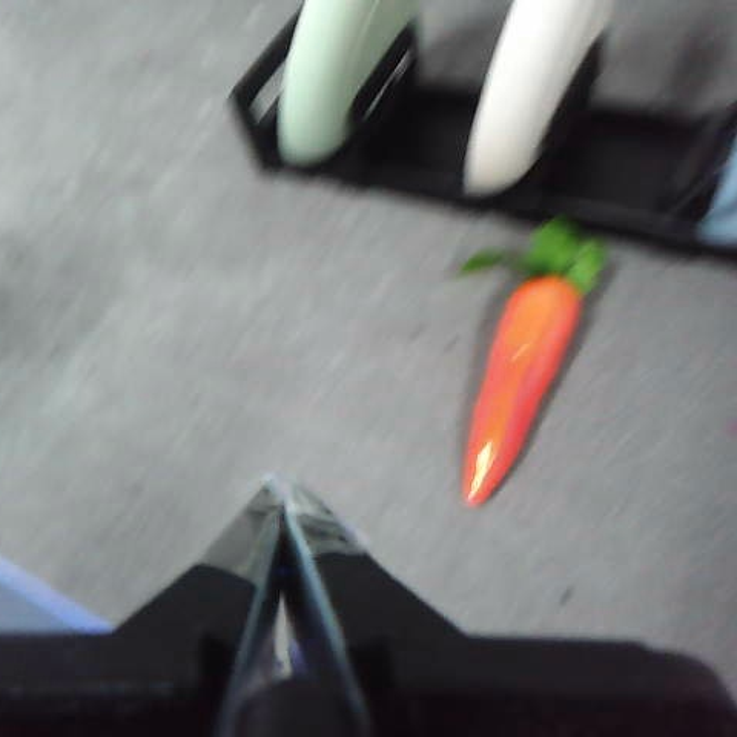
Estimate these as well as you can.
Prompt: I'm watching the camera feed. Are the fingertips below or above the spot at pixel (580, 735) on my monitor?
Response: Above.

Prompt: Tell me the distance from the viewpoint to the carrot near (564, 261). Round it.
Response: 0.42 meters.

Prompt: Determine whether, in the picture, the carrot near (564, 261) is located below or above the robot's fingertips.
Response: Above.

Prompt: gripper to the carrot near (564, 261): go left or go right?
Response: Right.

